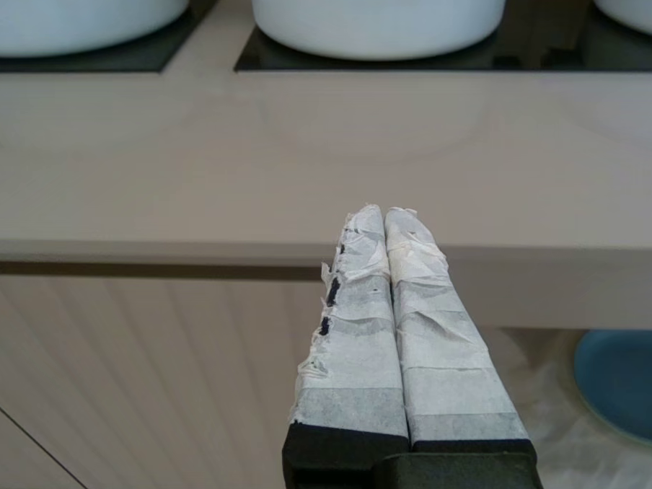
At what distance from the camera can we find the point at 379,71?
47.4 cm

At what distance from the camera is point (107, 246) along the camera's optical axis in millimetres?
298

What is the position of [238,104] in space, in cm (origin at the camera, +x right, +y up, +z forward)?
(-7.9, 12.7, 42.9)

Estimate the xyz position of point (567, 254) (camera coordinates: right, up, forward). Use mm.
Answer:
(152, -6, 287)

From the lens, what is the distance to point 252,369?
37.4 centimetres

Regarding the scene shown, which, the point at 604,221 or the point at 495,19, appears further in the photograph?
the point at 495,19

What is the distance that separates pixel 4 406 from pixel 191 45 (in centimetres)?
40.6

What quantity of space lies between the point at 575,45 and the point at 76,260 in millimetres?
529

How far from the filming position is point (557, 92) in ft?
1.427

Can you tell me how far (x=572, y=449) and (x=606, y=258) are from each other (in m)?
0.435

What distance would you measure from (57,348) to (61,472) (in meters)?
0.245

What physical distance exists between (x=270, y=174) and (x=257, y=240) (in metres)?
0.074

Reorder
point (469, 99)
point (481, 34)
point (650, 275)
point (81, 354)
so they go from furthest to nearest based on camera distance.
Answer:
1. point (481, 34)
2. point (469, 99)
3. point (81, 354)
4. point (650, 275)

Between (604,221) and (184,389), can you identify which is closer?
(604,221)

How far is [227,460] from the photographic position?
0.482 meters

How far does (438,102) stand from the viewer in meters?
0.425

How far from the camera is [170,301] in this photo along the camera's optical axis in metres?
0.321

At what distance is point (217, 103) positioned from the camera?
432mm

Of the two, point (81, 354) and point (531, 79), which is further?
point (531, 79)

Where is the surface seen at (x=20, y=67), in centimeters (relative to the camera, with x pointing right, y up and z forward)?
(-32.2, 18.7, 50.4)

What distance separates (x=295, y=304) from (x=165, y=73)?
0.303 meters

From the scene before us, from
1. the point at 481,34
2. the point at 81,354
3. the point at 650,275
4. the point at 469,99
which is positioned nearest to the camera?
the point at 650,275

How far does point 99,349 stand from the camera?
0.357m
